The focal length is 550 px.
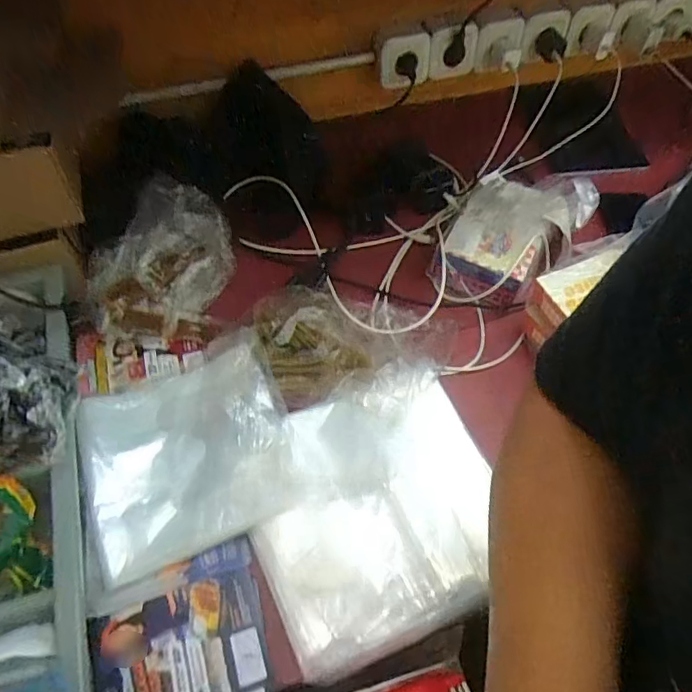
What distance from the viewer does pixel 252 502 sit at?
0.531 metres

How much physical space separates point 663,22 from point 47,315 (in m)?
1.040

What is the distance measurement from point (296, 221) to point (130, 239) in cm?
21.9

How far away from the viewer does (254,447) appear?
21.83 inches

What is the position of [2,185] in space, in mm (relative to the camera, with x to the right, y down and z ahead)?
(-352, -164, 559)

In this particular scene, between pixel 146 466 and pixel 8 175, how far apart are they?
12.90 inches

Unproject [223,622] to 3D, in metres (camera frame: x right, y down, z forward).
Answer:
(-0.112, 0.254, 0.501)

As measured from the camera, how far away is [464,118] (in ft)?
3.463

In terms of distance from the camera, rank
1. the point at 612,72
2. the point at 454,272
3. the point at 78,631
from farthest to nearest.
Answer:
the point at 612,72
the point at 454,272
the point at 78,631

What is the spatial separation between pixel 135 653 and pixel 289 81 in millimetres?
766

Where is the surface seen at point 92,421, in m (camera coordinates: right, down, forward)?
(-0.271, 0.081, 0.583)

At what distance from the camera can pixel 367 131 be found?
0.968 meters

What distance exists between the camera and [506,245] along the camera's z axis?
2.282ft

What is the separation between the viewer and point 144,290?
66.2 cm

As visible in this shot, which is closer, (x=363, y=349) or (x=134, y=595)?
(x=134, y=595)

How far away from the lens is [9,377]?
0.448 m

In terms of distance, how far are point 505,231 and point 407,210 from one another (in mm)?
162

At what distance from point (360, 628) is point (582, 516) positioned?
274mm

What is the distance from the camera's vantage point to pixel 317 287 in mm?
693

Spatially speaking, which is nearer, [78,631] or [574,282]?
[78,631]

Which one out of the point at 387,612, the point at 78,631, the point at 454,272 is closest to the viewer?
the point at 78,631

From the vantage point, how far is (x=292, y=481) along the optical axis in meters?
0.540

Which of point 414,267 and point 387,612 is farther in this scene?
point 414,267
